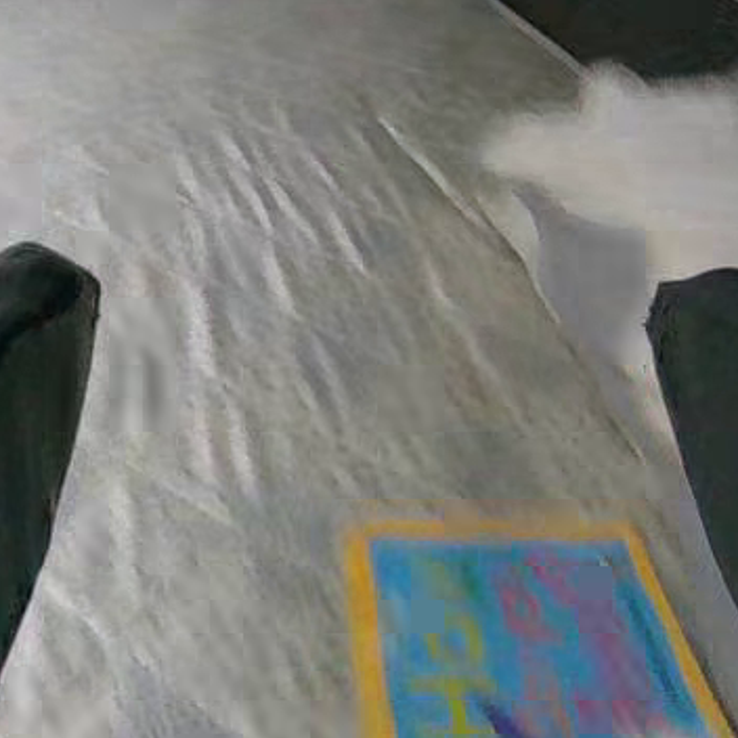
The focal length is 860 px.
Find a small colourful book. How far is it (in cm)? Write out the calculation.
Pixel: (531, 644)
Opposite edges: (353, 642), (688, 642)
Size in the image = 688 − 353 = 335 px
Physical size ≈ 18.5 cm
Depth = focal length × physical size ÷ size in the image = 860 × 18.5 ÷ 335 = 47.5 cm
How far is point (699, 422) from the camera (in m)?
0.094
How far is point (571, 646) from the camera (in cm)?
46.3
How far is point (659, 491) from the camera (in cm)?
53.8
